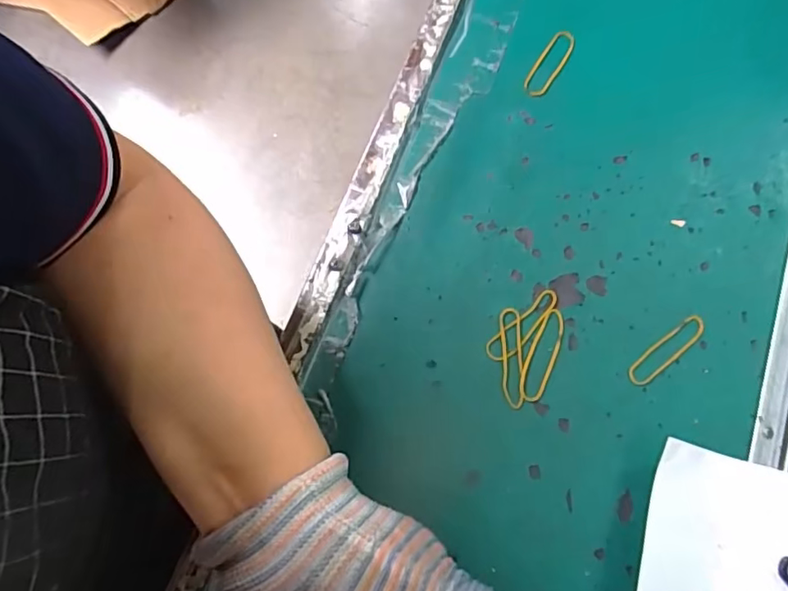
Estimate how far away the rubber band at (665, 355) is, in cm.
33.6
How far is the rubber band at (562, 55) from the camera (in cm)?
38.6
